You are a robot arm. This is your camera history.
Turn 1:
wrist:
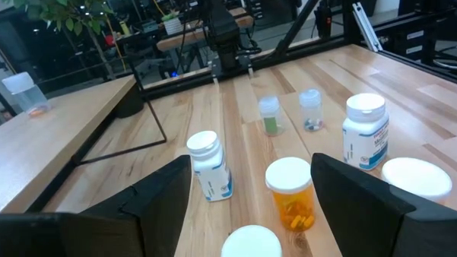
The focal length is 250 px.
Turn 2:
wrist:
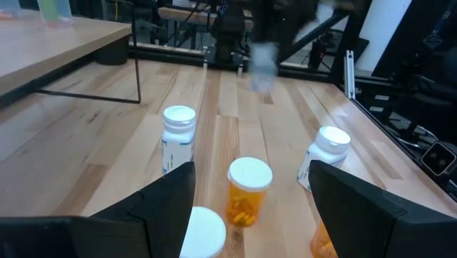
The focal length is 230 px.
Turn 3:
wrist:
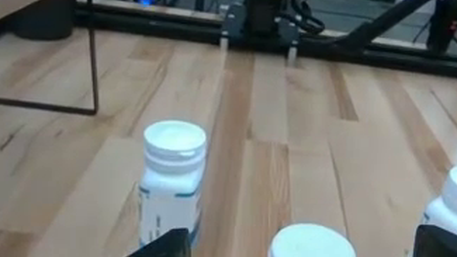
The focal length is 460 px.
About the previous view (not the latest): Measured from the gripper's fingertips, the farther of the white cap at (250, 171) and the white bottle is the white bottle.
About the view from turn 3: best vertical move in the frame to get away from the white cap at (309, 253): up
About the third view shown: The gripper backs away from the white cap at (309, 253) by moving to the left.
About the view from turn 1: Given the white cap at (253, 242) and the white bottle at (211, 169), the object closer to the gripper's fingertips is the white cap.
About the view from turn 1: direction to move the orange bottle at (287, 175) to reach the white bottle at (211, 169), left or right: left
